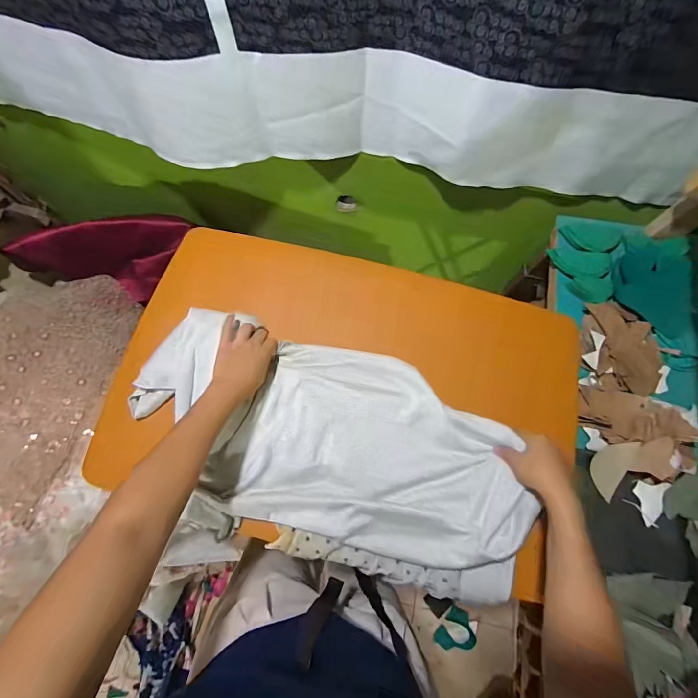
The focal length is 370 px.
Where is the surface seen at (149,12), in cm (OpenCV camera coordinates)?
(-30.4, -51.1, 56.2)

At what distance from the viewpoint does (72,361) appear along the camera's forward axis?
0.75 meters

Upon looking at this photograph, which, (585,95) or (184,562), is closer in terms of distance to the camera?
(585,95)

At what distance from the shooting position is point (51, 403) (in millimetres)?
694

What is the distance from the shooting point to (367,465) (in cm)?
55.1

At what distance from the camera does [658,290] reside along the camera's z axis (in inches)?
29.81

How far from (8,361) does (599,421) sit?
1.14 m

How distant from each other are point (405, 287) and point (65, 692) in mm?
760

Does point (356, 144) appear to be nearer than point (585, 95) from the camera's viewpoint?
No

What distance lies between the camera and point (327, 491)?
21.33 inches

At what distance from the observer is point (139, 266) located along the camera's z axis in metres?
1.14

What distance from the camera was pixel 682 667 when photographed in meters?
0.57

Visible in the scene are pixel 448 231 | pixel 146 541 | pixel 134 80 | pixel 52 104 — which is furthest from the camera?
pixel 448 231

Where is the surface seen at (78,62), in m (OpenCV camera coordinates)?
(-0.543, -0.576, 0.742)

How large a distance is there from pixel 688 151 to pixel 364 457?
2.736 ft

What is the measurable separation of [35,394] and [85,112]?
65.6 cm

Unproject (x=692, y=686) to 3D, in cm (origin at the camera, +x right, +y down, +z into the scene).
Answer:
(52.9, 52.0, 56.9)

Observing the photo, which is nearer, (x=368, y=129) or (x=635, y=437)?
(x=635, y=437)

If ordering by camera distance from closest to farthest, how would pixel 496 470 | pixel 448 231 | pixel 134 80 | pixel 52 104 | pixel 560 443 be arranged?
pixel 496 470, pixel 560 443, pixel 134 80, pixel 52 104, pixel 448 231

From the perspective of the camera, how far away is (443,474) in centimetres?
55.0

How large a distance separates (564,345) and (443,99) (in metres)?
0.51

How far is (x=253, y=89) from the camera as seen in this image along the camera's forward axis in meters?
0.71

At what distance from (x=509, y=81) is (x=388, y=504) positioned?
0.72 m
